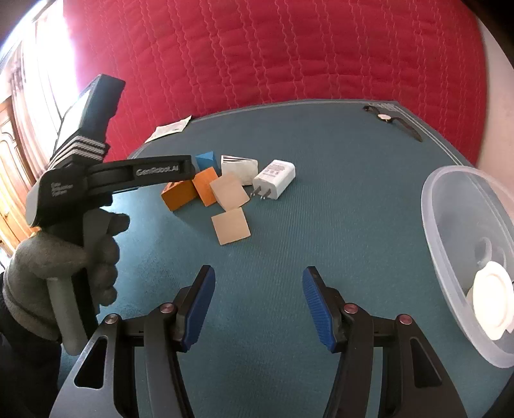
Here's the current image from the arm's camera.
Query: How wide does the white charger at (x=275, y=177) measure?
Result: around 32 millimetres
Query: Distance of the white charger at (x=275, y=177) from the lens?
Result: around 203 millimetres
